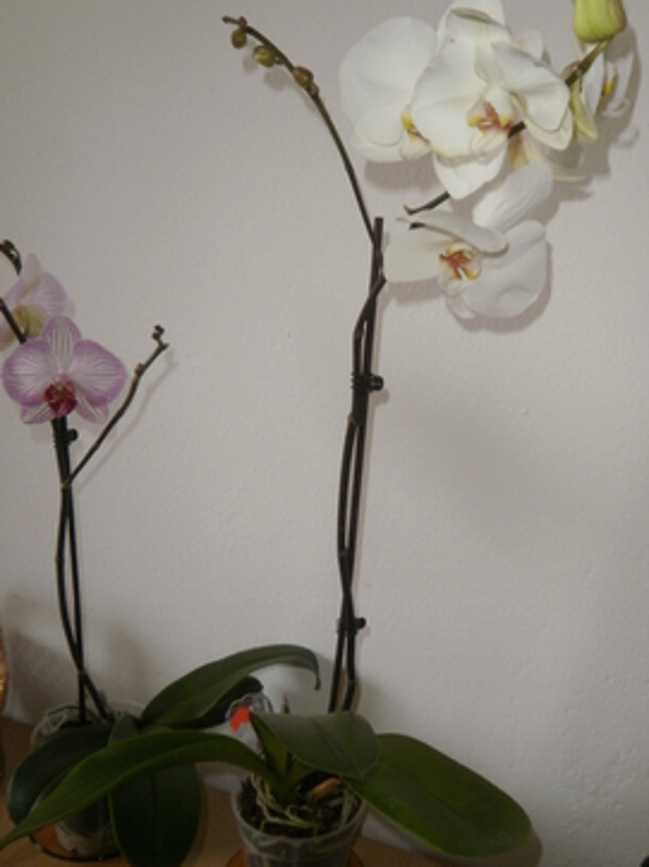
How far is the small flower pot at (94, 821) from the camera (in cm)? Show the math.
Endpoints: (51, 709), (85, 861)
Real size: about 15.7 cm
Apparent size = sqrt((85 - 51)^2 + (861 - 709)^2) = 156 px
Focal length: about 810 px
Distance from the camera = focal length * real size / apparent size = 810 * 15.7 / 156 = 81.5 cm
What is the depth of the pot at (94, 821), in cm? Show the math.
Endpoints: (50, 711), (83, 861)
Real size: about 15.5 cm
Apparent size = sqrt((83 - 50)^2 + (861 - 711)^2) = 154 px
Distance from the camera = focal length * real size / apparent size = 810 * 15.5 / 154 = 81.5 cm
